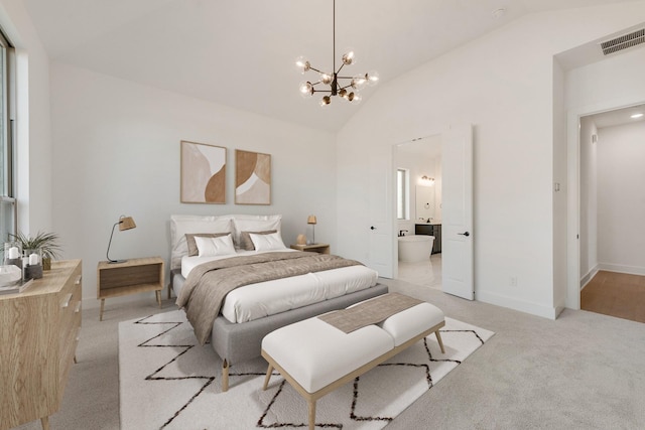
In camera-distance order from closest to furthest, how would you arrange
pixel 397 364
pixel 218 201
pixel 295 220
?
1. pixel 397 364
2. pixel 218 201
3. pixel 295 220

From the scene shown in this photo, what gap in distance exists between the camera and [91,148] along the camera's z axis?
335 centimetres

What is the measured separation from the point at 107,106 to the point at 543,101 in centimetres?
528

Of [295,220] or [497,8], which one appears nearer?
[497,8]

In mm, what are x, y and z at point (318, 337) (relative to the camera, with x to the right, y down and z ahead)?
(-22, 757, 1684)

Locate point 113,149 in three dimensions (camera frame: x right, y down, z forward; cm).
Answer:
(-266, -83, 348)

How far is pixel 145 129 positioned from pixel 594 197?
7559 mm

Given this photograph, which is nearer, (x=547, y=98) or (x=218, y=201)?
(x=547, y=98)

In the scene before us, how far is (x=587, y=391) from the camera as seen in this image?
1846mm

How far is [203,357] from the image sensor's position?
227 cm

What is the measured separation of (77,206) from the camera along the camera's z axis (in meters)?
3.27

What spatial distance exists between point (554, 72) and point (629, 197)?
12.3 feet

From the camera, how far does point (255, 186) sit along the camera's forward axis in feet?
15.3

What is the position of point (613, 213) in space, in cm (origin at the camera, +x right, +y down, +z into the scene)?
(551, -2, 518)

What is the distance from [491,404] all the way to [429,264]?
4.52 m

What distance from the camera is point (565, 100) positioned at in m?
3.42

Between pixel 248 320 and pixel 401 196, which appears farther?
pixel 401 196

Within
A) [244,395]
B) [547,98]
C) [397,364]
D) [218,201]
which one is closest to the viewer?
[244,395]

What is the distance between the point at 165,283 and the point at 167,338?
139cm

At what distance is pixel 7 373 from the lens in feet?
4.28

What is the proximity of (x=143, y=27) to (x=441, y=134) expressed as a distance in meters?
3.98

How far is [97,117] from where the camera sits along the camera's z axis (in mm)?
3389

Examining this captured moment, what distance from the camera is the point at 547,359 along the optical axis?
7.36ft
